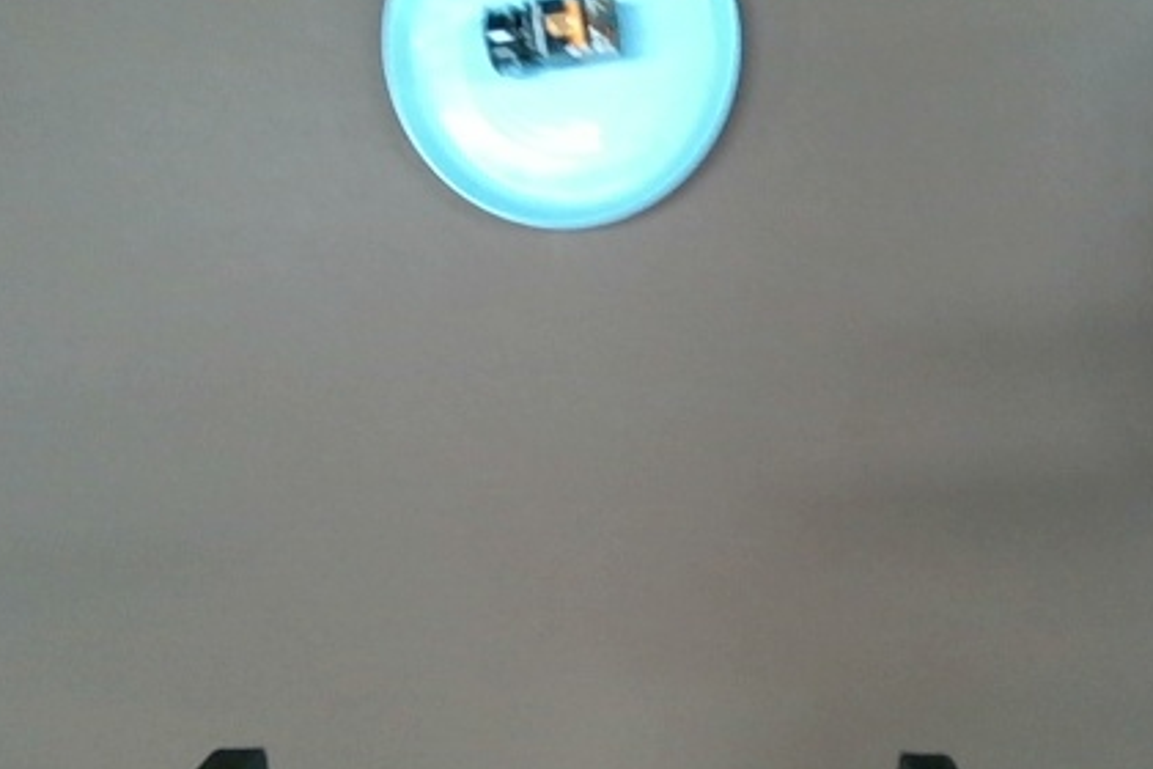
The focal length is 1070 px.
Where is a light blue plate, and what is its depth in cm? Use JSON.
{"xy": [583, 144], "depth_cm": 57.0}
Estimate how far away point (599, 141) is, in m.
0.57
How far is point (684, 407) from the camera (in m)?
0.60
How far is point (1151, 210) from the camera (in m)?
0.56
